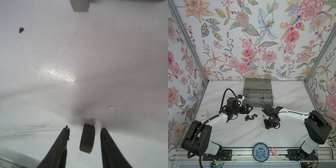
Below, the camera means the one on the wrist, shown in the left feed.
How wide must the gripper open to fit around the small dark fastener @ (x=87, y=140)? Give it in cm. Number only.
1.3
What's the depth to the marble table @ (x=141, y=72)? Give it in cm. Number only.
7.1
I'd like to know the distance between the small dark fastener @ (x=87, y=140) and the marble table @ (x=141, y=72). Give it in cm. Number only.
7.3
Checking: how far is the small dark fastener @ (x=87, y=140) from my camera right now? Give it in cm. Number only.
8.9
